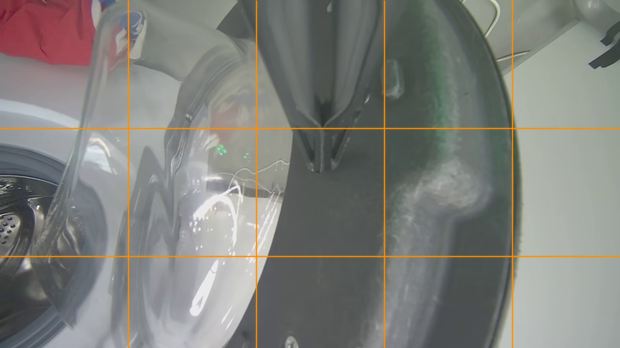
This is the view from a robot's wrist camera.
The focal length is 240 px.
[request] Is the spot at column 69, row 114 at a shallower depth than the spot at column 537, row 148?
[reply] Yes
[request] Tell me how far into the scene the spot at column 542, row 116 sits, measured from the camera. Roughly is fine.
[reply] About 0.58 m
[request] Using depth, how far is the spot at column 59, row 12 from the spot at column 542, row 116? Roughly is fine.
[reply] About 1.05 m
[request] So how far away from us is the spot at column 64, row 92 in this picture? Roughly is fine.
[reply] About 0.42 m
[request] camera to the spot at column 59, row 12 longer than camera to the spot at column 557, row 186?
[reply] No
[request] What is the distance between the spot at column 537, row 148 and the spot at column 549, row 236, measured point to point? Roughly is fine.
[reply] About 0.22 m
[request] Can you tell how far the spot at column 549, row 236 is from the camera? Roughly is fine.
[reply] About 0.50 m
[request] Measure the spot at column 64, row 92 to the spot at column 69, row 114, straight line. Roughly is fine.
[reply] About 0.05 m
